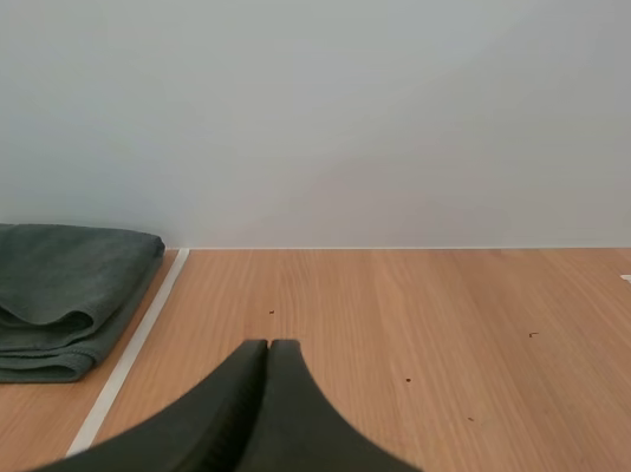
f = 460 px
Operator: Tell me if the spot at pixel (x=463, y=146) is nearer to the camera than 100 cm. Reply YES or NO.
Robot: YES.
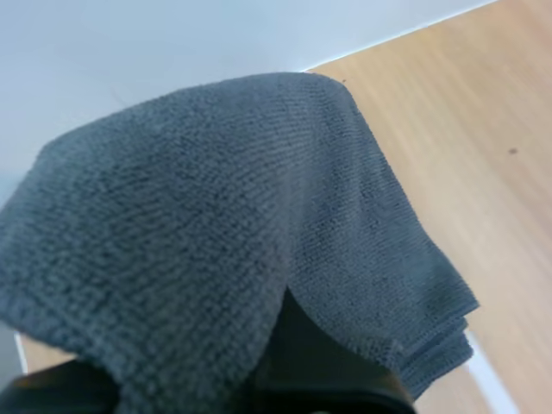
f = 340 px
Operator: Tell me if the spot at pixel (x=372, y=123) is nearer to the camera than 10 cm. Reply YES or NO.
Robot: NO.
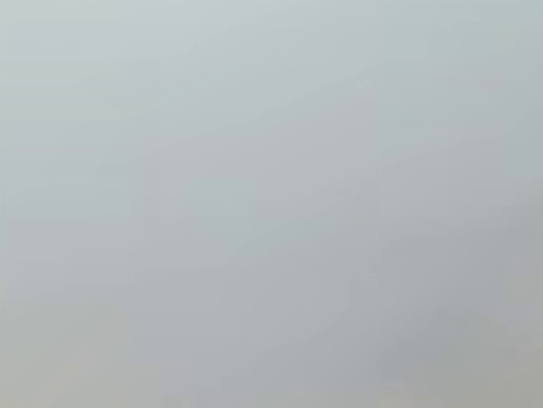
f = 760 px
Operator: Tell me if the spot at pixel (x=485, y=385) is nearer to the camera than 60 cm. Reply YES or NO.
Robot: YES.
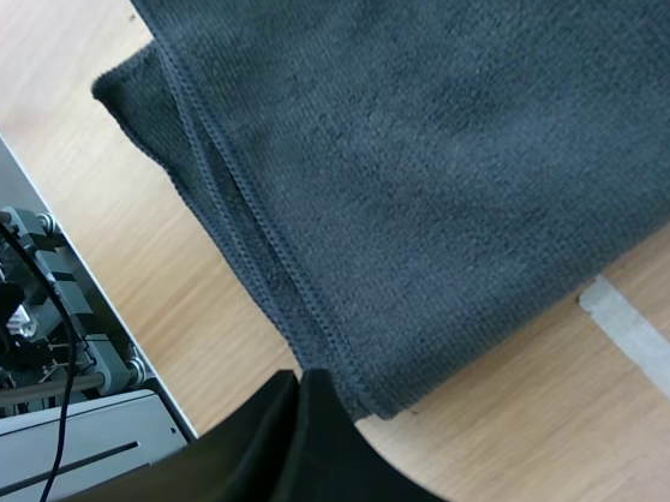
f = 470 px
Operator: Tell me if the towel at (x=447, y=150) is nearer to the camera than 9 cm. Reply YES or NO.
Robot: NO.
